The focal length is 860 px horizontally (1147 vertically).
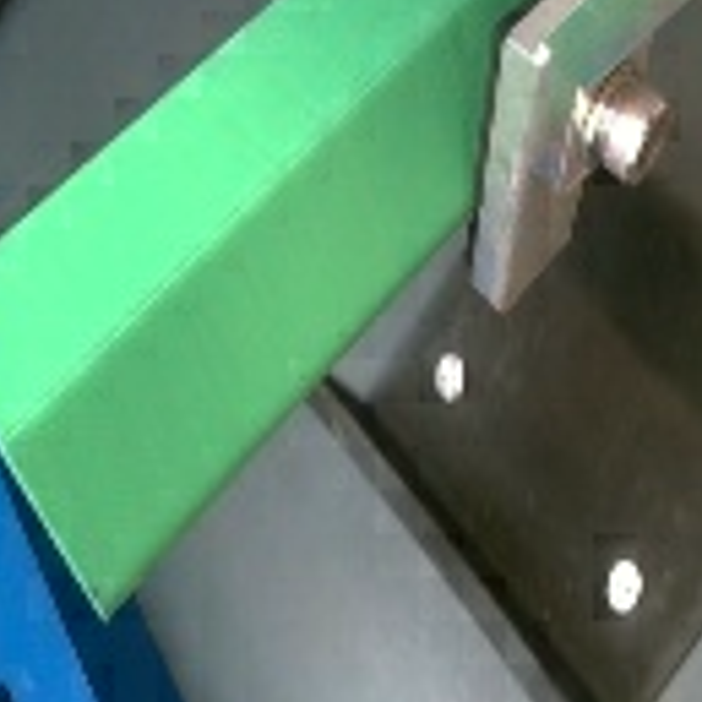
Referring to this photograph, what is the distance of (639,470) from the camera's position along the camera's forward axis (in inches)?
10.57

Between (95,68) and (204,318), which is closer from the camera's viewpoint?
(204,318)

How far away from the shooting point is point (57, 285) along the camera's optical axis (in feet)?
0.373

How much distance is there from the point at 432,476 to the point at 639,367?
0.240ft

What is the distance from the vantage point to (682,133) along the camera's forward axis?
290 mm

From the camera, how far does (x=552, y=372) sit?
0.930ft

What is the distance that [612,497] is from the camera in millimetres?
270

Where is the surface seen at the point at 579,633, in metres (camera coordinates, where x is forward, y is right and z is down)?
(0.266, 0.071, 0.066)

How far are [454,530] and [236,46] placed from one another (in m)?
0.154

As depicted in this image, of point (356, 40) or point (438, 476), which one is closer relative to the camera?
point (356, 40)

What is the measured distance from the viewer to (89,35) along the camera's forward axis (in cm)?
39.5

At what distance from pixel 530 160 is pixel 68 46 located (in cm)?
32.8

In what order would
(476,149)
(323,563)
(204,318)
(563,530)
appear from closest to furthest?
(204,318)
(476,149)
(563,530)
(323,563)

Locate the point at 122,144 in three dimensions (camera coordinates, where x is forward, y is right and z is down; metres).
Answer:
(0.126, -0.034, -0.023)

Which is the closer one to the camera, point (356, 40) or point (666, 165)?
point (356, 40)

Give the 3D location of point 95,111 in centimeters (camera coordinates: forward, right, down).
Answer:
(38.5, -11.6, -8.2)

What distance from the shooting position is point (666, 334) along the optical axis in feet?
0.875

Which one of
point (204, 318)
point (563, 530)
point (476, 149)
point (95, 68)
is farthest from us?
point (95, 68)

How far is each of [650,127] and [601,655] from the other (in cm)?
17.6

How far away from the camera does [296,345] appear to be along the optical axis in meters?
0.129

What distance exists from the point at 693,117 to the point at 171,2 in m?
0.226

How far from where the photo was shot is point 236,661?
314mm

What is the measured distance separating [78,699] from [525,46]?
227 mm
